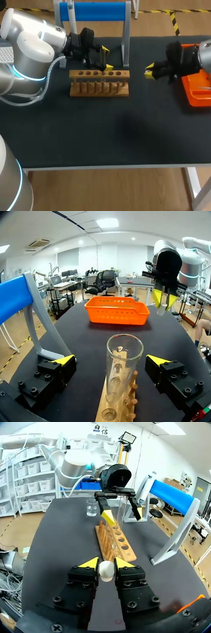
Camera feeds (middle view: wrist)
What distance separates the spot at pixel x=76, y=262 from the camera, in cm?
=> 489.7 cm
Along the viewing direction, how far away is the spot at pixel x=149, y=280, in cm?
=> 448.2 cm
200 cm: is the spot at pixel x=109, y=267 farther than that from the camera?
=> yes
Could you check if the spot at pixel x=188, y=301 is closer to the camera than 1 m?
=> no
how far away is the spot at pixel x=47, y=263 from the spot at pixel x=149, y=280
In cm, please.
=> 586.3 cm
